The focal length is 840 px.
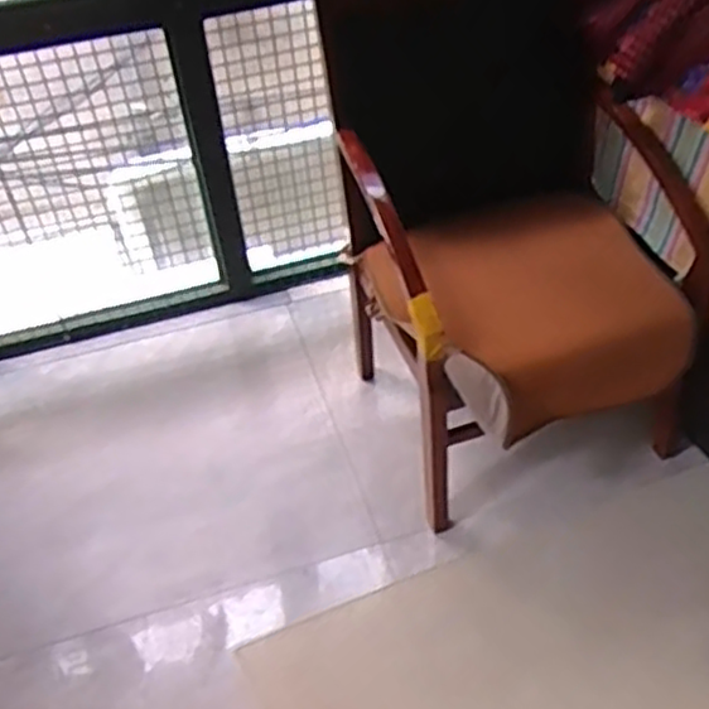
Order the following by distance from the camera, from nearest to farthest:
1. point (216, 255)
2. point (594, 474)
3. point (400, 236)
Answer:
point (594, 474) → point (400, 236) → point (216, 255)

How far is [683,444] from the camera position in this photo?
4.863 feet

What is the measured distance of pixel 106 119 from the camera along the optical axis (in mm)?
1831

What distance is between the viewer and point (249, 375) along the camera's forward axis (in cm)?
195.6

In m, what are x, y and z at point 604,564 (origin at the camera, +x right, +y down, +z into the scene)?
(0.455, 0.381, 1.530)

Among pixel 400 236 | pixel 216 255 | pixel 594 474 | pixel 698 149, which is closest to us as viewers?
pixel 698 149

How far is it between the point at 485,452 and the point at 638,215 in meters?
0.55

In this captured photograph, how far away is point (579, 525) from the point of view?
1549 millimetres

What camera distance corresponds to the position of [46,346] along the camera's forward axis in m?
2.03

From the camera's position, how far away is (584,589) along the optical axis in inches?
60.61

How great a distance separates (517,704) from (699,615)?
0.36 m

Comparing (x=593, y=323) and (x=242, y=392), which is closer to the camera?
(x=593, y=323)

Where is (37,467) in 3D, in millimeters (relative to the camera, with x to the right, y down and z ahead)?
(-672, 239, 1782)

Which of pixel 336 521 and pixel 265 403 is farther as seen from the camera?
pixel 265 403

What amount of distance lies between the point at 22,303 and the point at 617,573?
145.0cm

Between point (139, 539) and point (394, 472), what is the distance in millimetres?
531

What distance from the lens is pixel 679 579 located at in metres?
1.48

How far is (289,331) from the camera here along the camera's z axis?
2.00 m

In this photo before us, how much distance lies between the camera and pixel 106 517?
1692 millimetres

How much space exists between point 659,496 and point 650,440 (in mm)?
101

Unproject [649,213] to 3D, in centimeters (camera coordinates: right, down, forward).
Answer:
(56.3, -26.9, 159.1)

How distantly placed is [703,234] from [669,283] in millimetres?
115

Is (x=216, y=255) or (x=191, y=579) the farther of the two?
(x=216, y=255)
